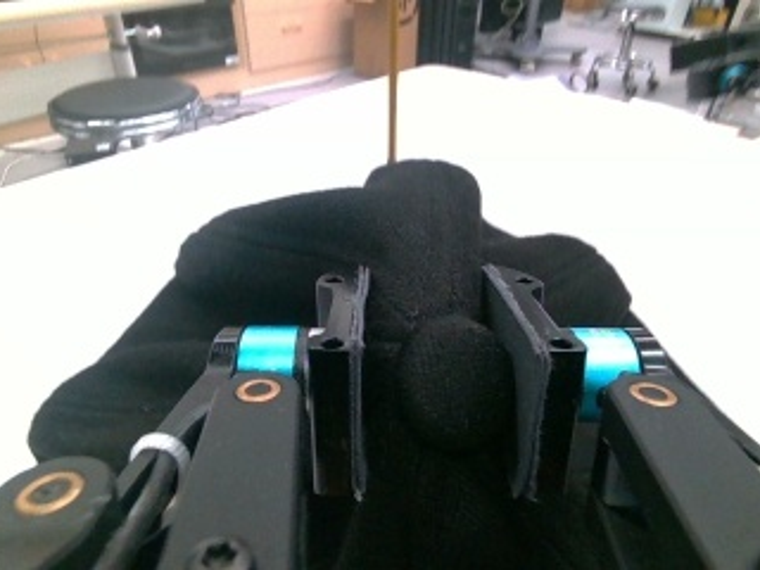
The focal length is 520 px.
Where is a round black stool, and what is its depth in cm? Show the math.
Position in the image: (122, 112)
Edges: (58, 131), (196, 89)
Size in pixels = √((196 - 58)² + (131 - 89)²) = 144 px
Actual size ≈ 30.3 cm
Depth = focal length × actual size / size in pixels = 520 × 30.3 / 144 = 109.4 cm
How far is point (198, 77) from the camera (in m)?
2.679
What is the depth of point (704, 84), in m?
0.345
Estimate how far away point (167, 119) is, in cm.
109.6
